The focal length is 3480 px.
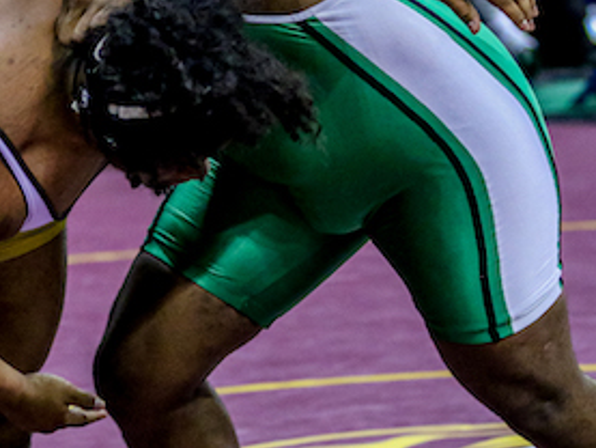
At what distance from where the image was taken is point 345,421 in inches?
320

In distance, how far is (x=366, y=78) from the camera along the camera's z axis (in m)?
5.17

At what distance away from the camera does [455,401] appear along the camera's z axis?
8366mm

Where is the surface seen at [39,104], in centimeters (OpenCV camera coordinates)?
(-35, -16, 466)

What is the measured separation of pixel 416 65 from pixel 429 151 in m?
0.14

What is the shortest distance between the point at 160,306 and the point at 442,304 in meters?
0.49

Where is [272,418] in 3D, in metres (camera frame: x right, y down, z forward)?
(-0.06, 0.46, 8.28)

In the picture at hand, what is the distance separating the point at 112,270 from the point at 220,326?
6.08 metres

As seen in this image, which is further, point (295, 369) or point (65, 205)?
point (295, 369)

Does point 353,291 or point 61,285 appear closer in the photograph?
point 61,285

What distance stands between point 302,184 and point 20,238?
469mm

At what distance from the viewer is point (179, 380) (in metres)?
5.53

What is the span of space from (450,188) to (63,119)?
81cm

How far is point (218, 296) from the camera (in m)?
5.53

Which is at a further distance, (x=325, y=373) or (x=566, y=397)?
(x=325, y=373)

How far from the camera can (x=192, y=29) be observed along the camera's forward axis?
4.41 metres

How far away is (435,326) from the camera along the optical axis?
214 inches

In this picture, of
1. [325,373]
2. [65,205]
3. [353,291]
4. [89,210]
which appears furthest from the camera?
[89,210]

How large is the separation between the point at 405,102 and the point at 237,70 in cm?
78

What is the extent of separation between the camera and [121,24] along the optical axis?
14.5 ft

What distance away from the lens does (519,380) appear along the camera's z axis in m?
5.31

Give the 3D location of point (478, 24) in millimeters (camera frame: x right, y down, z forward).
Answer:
(272, -299, 5248)

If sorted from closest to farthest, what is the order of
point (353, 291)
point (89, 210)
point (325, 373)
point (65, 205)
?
point (65, 205)
point (325, 373)
point (353, 291)
point (89, 210)
